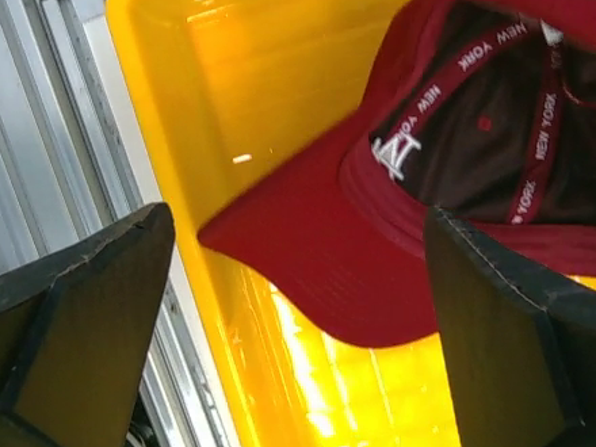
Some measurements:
If sunlight bounced off a mirror at the dark red cap at pixel (495, 92) and landed on the white LA logo at pixel (389, 153), which way in the frame would the reflected light travel, left or right? left
After releasing the dark red cap at pixel (495, 92), which way in the camera image should the wrist move to get to the white LA logo at pixel (389, 153), left or right? left
